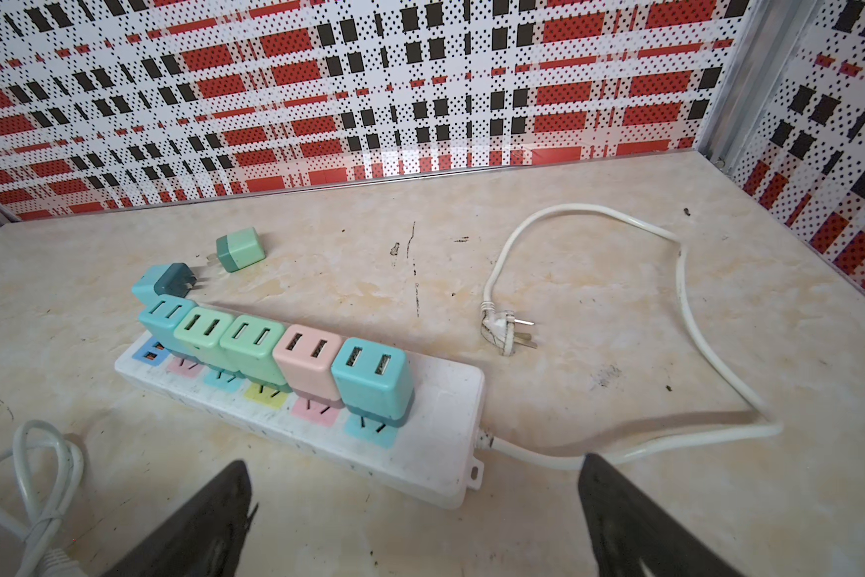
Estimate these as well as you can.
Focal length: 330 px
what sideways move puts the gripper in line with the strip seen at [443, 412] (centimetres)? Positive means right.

2.3

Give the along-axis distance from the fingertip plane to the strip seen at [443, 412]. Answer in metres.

0.091

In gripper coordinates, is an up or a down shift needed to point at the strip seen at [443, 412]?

down

